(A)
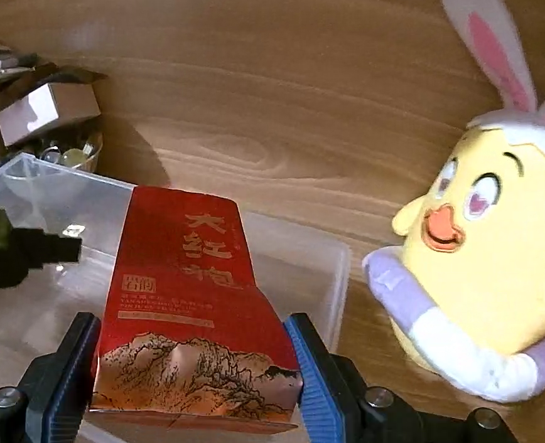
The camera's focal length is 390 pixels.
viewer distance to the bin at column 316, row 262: 256 mm.
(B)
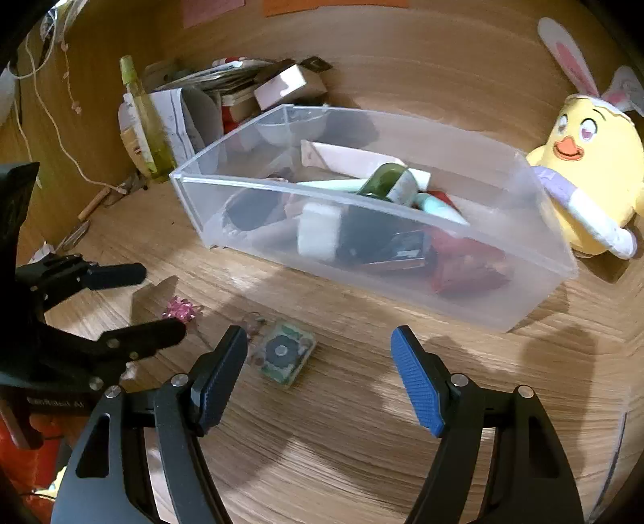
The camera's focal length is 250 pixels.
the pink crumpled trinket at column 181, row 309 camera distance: 162 mm.
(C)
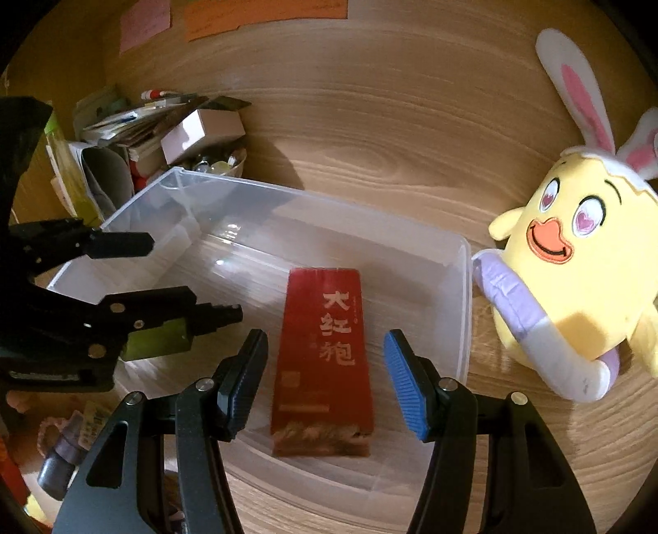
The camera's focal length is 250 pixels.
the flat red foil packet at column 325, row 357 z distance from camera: 149 mm.
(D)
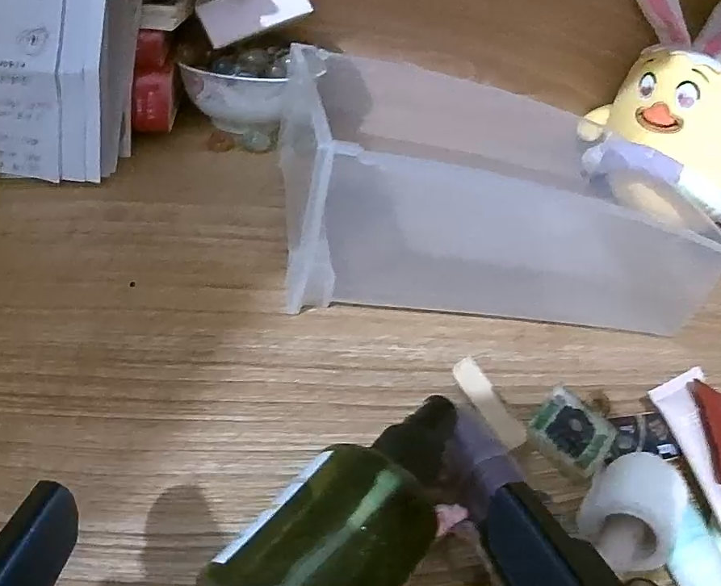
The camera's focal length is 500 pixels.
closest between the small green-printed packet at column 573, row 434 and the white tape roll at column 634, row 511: The white tape roll.
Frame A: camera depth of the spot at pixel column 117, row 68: 318 mm.
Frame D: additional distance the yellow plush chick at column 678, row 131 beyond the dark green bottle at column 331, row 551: 246 mm.
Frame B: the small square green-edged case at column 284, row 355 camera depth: 129 mm.
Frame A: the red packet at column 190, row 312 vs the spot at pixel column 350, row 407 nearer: The spot at pixel column 350, row 407.
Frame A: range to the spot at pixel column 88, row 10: 289 mm.
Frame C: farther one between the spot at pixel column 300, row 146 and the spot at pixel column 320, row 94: The spot at pixel column 300, row 146.
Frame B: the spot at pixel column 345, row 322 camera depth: 153 mm.
